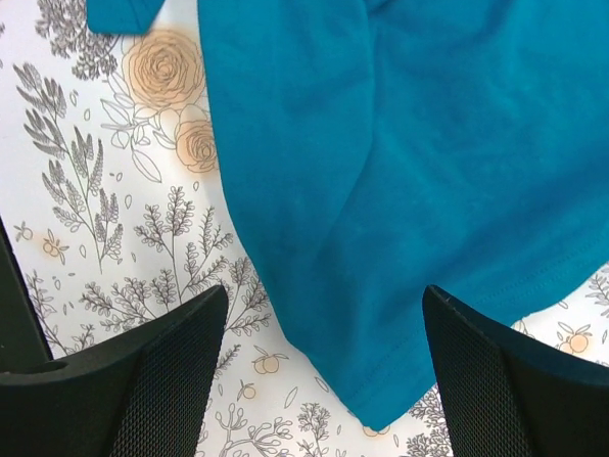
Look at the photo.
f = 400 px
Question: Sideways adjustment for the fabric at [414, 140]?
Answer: right 4.4 cm

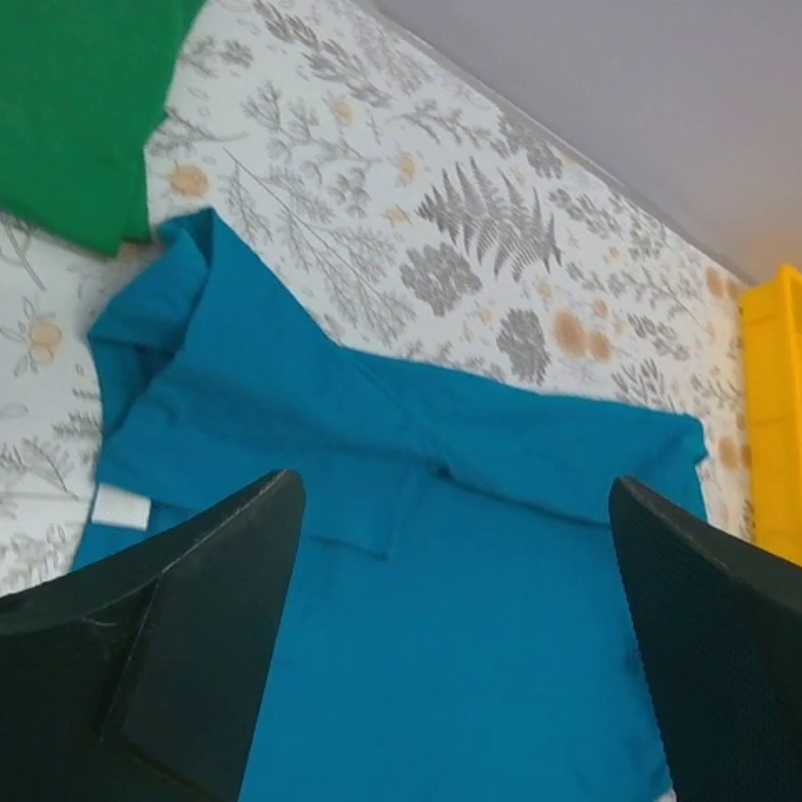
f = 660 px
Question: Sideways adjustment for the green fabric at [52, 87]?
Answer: left 19.0 cm

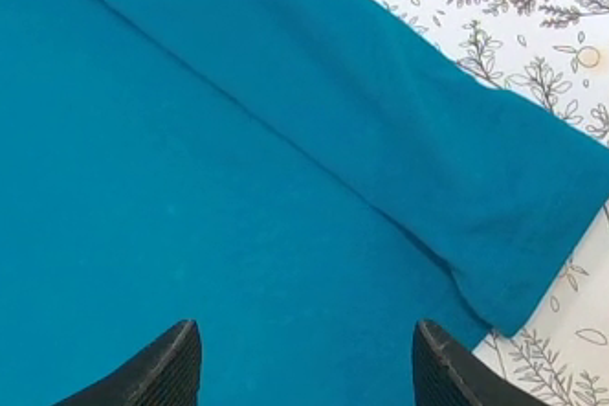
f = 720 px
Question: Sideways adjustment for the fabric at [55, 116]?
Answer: left 11.9 cm

